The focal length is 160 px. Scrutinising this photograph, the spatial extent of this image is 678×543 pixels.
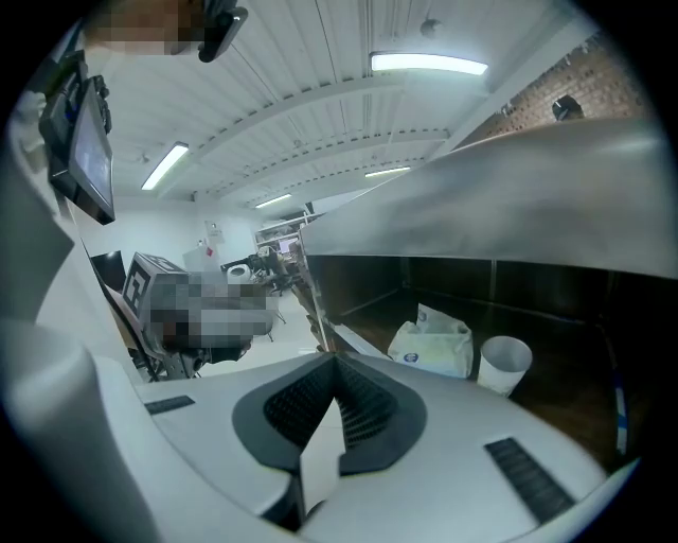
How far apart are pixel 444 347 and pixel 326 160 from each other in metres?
3.510

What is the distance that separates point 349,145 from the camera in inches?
97.99

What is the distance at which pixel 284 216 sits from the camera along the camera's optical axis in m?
4.088

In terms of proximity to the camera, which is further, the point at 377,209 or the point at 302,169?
the point at 302,169

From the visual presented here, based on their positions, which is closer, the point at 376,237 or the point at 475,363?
the point at 376,237

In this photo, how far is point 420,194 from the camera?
11.7 centimetres

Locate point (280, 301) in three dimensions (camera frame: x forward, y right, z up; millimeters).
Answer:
(3145, -1186, -621)

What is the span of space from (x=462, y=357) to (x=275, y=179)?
3.947 m

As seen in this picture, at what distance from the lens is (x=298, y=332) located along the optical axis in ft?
6.412

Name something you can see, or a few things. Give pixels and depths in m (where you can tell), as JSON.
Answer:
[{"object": "shelf", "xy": [509, 213]}, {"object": "white bag", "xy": [434, 345], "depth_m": 0.245}]

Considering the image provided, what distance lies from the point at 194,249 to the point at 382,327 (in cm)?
346.2

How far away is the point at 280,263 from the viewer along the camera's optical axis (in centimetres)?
337.8

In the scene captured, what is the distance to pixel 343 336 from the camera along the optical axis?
1.444 ft

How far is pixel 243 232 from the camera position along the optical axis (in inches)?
140.96

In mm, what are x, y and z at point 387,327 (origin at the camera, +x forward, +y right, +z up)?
(425, 137, -156)

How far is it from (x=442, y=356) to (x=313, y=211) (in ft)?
14.037

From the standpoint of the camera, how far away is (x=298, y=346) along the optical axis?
5.496 feet

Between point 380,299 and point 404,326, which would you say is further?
point 380,299
